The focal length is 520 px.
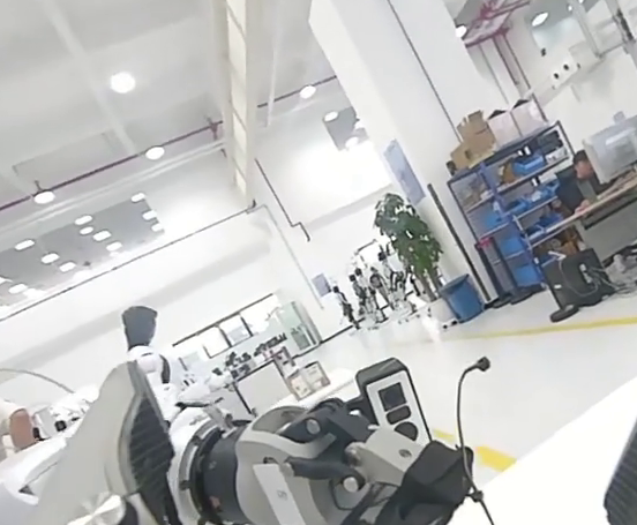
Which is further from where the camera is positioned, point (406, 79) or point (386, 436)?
point (406, 79)

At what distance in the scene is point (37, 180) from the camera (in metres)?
7.64

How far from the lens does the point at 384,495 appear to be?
234mm

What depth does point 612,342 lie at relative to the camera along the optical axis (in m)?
2.84

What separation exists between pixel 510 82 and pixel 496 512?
24.441 ft

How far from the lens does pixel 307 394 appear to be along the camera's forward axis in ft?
10.10

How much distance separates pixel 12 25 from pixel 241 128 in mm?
2771

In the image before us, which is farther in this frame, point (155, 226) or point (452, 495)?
point (155, 226)

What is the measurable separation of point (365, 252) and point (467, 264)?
2182 mm

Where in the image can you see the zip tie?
(459, 418)

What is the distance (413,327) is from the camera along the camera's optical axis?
20.403ft

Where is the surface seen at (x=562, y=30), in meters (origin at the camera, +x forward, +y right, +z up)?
(6.592, 3.202, 2.945)

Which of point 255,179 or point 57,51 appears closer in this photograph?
point 57,51

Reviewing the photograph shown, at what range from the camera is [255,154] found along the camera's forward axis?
779.9 centimetres

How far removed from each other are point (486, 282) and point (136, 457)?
17.006 ft

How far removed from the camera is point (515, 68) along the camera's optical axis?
709.2 centimetres

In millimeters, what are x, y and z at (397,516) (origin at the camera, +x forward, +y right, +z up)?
(215, 36, -115)

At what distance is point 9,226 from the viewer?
7.56m
